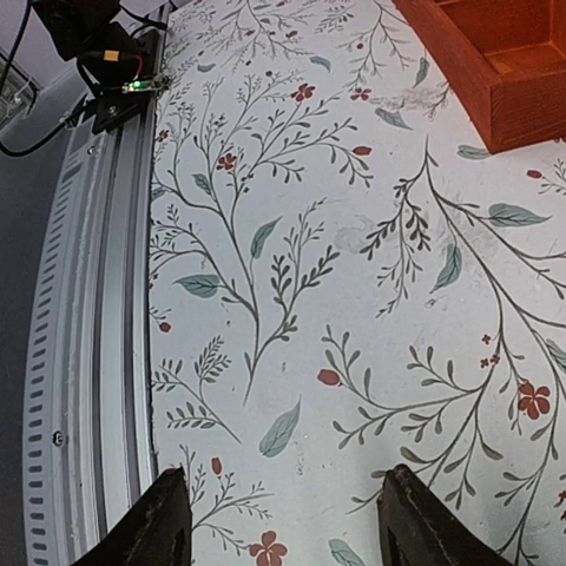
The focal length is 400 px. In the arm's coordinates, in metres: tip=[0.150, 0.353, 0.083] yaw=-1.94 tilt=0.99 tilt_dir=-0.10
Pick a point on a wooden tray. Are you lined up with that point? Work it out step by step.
Wooden tray: at (539, 70)
Spot straight below the gripper: (351, 481)
Gap right in the picture ≈ 0.124 m
Gap up in the picture ≈ 0.155 m
Picture right, in the arm's axes = (cos(yaw), sin(yaw)) = (cos(-1.94), sin(-1.94)) = (-0.361, -0.933)
Picture up, in the arm's axes = (-sin(yaw), cos(yaw)) = (0.933, -0.361)
Move = gap right * picture right + gap up * picture up = 0.124 * (-0.361, -0.933) + 0.155 * (0.933, -0.361) = (0.100, -0.172) m
New position = tip + move = (0.150, 0.353) + (0.100, -0.172) = (0.250, 0.181) m
Distance to move = sqrt(0.100^2 + (-0.172)^2) = 0.199 m
Lined up (within 0.02 m)? 0.199 >= 0.02, so no
